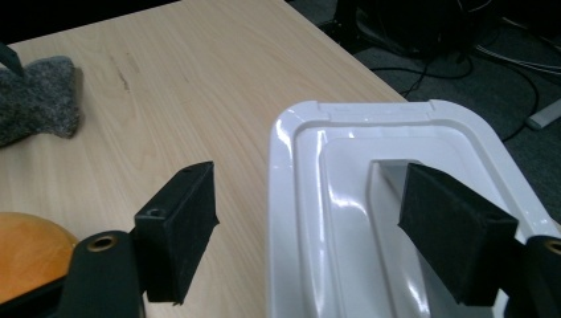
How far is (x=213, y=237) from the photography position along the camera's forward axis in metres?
0.296

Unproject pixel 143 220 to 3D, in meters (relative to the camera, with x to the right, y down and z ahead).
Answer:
(-0.031, 0.014, 0.064)

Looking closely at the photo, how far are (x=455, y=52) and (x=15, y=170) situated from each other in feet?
6.271

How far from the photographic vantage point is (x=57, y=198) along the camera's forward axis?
0.316m

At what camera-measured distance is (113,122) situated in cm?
38.0

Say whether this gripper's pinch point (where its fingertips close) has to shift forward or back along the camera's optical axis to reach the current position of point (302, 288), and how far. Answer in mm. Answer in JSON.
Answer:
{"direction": "forward", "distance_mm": 39}

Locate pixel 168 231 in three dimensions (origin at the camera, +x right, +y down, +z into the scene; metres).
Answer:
(-0.025, 0.016, 0.065)

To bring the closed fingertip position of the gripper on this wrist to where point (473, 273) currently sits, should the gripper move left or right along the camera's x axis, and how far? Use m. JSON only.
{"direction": "right", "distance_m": 0.038}

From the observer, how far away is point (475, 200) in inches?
2.88

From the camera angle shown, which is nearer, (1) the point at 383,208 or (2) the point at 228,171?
(1) the point at 383,208

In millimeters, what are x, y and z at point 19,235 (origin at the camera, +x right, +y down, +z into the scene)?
(-190, 55, 208)

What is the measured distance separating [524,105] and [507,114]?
0.429ft

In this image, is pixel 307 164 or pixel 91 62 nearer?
pixel 307 164

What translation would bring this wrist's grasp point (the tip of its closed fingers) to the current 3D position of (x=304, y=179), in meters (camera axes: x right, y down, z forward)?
(0.007, 0.007, 0.078)

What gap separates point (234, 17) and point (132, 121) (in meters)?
0.284

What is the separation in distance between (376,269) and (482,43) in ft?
6.626

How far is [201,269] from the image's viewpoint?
0.277 m

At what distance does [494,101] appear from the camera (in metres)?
1.411

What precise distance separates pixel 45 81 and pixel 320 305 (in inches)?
17.69

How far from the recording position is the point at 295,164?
0.194 metres

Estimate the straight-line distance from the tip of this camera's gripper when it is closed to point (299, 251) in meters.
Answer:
0.067

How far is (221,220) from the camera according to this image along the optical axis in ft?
1.006

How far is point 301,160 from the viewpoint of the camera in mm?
198

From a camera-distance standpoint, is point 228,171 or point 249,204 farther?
point 228,171

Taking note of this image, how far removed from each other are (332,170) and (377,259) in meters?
0.061

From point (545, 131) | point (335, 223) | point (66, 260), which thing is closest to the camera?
point (335, 223)

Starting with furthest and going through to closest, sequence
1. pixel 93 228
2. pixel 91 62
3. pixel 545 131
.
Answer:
pixel 545 131 → pixel 91 62 → pixel 93 228
